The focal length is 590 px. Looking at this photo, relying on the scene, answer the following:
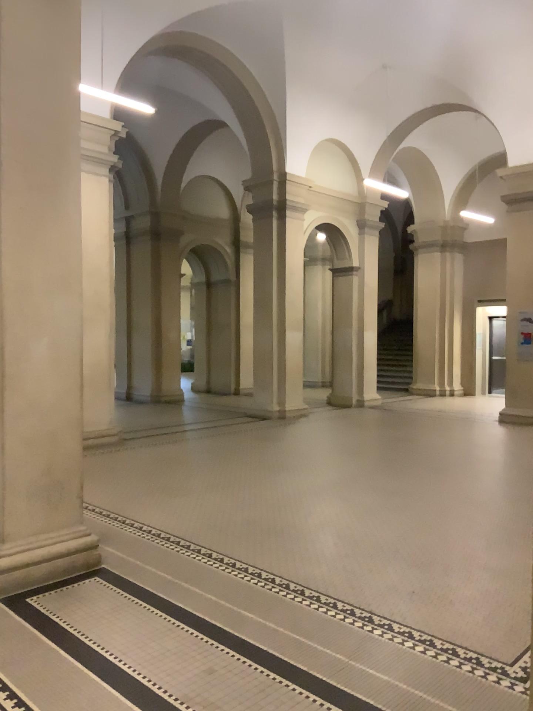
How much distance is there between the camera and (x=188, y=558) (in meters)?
4.16

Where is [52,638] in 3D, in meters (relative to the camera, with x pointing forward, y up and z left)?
(3.08, -1.51, 1.10)

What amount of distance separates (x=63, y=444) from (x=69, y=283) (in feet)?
3.53

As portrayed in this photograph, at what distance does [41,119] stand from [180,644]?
3.24m

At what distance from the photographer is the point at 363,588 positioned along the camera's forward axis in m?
3.68

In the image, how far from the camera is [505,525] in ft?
15.8

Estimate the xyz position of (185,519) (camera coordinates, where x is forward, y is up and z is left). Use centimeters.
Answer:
(488, -141, 65)

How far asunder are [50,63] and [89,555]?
3.25 metres

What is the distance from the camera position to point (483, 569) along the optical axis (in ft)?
13.1

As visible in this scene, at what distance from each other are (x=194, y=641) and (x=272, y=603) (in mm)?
596

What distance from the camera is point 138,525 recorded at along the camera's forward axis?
4.75m

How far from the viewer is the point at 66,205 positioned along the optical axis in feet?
12.9

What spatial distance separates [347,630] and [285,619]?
34 centimetres

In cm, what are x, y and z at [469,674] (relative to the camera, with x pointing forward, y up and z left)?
(273, -151, -94)

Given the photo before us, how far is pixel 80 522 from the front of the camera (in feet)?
13.7

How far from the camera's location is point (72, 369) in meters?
3.98

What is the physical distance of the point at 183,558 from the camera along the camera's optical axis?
4.16 metres
